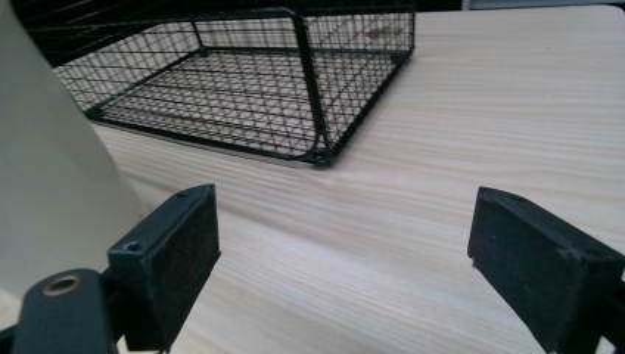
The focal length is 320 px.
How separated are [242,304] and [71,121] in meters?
0.119

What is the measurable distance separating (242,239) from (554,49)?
0.338 m

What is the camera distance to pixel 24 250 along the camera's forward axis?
14.2 centimetres

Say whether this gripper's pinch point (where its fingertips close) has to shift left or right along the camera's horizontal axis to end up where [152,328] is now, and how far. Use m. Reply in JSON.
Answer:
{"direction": "left", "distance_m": 0.040}

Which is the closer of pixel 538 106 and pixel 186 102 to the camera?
pixel 538 106

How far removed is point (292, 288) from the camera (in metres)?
0.158

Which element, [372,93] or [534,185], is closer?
[534,185]

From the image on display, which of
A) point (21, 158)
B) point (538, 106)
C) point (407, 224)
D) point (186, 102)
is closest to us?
point (21, 158)

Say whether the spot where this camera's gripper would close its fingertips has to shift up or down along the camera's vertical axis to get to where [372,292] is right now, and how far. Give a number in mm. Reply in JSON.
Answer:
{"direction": "down", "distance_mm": 48}

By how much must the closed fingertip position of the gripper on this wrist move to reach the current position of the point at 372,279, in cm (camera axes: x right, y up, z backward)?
(2.0, -4.3, -4.2)

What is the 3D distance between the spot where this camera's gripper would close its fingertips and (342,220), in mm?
77

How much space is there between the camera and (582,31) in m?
0.325

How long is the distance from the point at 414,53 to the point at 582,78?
153mm

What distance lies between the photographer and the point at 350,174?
21.6 cm

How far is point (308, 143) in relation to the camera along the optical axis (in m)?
0.249

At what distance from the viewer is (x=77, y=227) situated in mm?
153

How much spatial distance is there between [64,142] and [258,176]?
0.115m

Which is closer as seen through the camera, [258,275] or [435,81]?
[258,275]

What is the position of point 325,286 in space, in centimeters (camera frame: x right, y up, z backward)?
(0.6, -5.3, -15.5)

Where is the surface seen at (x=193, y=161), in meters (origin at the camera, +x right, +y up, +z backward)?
(-0.096, 0.012, -0.260)

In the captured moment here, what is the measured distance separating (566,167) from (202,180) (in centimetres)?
23.8

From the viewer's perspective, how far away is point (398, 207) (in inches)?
7.33

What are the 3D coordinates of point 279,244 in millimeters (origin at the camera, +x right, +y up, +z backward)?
(-18, -38, -180)

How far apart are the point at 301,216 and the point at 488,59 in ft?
0.841

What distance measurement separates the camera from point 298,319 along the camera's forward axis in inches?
5.72

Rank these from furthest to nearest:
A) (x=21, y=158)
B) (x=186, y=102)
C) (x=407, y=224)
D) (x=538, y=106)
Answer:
1. (x=186, y=102)
2. (x=538, y=106)
3. (x=407, y=224)
4. (x=21, y=158)

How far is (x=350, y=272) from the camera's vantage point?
159mm
